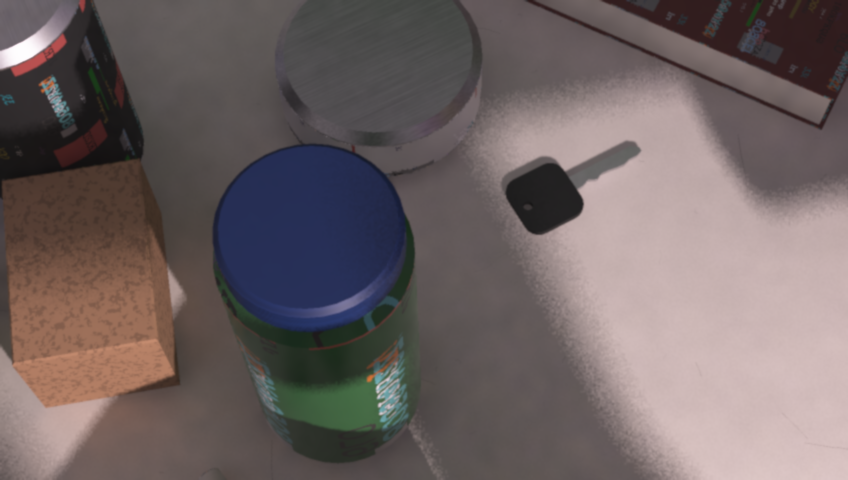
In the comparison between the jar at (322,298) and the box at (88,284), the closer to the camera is the jar.
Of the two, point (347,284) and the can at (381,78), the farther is the can at (381,78).
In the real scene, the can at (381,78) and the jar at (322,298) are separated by 18.2 cm, point to point.
